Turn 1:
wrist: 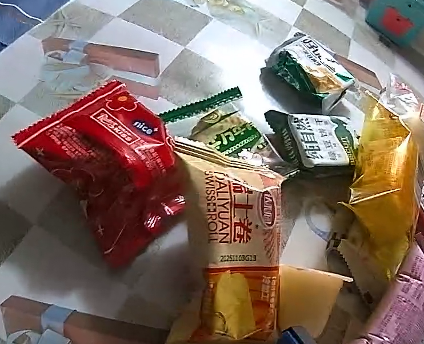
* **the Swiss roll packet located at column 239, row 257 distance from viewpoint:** 164 mm
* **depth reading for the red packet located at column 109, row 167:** 170 mm
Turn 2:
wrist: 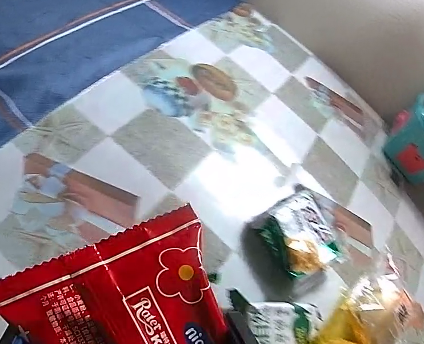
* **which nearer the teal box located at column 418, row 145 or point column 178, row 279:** Point column 178, row 279
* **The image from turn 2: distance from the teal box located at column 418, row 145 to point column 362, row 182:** 99 mm
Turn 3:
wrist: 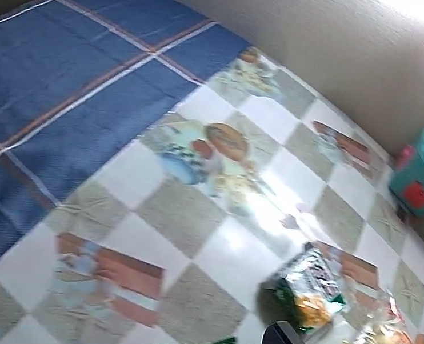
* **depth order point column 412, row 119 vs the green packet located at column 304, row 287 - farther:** Point column 412, row 119
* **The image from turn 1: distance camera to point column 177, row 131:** 236 mm
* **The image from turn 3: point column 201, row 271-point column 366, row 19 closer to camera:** Point column 201, row 271
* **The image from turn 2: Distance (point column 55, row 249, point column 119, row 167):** 82 mm
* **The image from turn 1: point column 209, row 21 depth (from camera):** 313 mm
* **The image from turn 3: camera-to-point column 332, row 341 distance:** 298 mm
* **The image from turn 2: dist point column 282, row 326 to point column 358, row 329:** 57 mm
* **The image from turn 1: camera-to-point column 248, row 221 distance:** 168 mm
